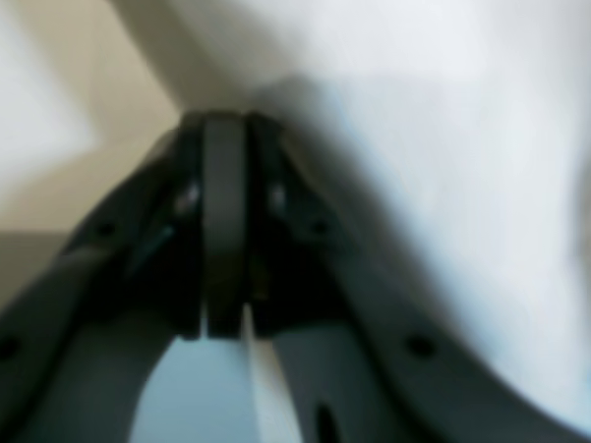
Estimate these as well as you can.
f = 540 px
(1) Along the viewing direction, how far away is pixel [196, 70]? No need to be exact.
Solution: Approx. 13 centimeters
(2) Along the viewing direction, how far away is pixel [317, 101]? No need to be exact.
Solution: Approx. 13 centimeters
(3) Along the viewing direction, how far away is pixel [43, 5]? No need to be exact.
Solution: Approx. 12 centimeters
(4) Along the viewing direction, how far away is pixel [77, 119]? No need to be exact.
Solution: Approx. 13 centimeters
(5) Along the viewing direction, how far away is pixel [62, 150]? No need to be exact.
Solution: Approx. 13 centimeters
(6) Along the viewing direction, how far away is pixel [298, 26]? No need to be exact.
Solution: Approx. 13 centimeters
